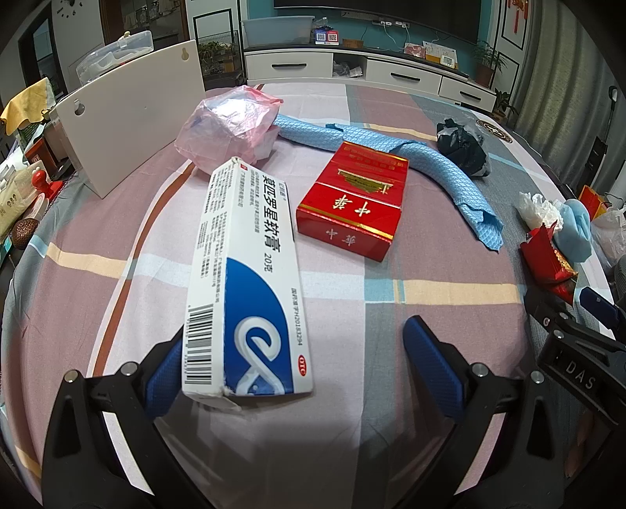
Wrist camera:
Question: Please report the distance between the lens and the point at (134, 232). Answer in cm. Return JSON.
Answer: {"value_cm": 15.4}

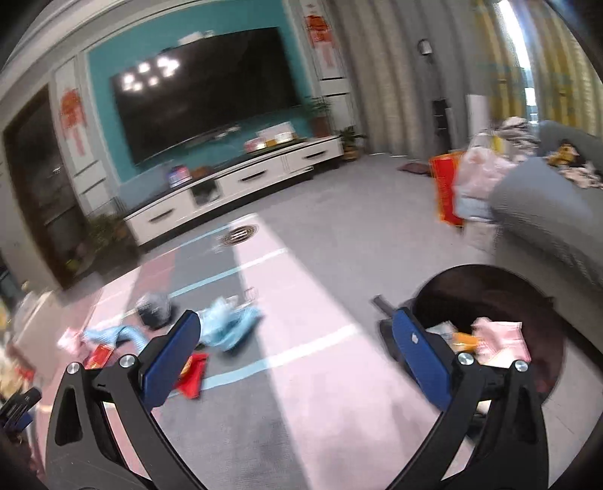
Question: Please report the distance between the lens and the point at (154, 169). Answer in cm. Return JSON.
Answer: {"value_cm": 157.2}

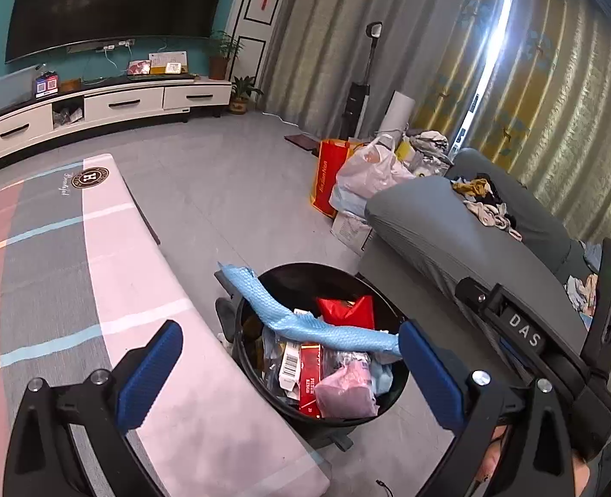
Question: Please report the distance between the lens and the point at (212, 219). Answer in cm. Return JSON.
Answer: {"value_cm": 103.5}

